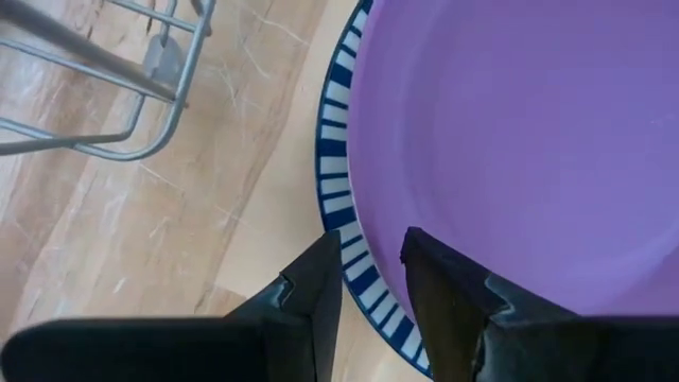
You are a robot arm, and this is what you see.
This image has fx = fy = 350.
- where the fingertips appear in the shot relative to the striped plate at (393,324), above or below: above
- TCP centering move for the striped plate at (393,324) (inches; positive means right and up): 0.4, -1.5
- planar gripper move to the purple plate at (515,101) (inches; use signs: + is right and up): 2.5, 1.6
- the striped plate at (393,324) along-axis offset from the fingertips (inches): 0.4
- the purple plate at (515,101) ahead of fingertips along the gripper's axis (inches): 2.0
